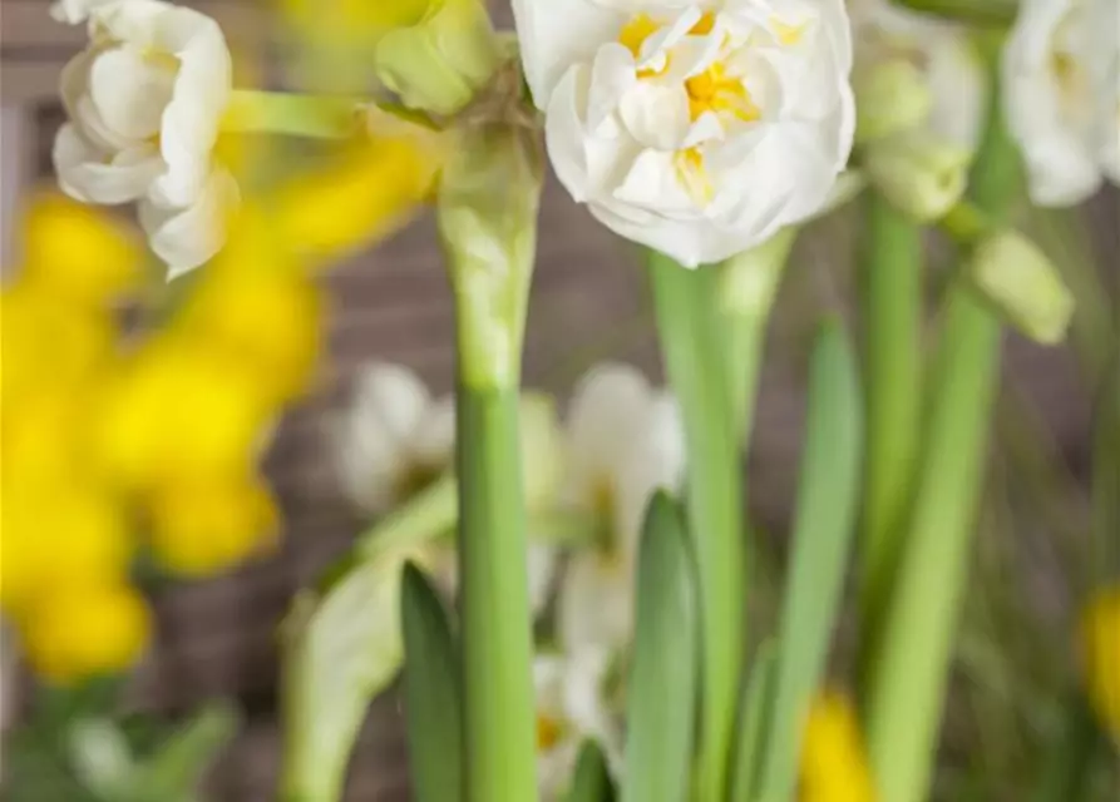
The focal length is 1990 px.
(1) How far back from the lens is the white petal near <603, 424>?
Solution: 28.5 cm
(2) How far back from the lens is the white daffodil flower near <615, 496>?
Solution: 28.1 cm
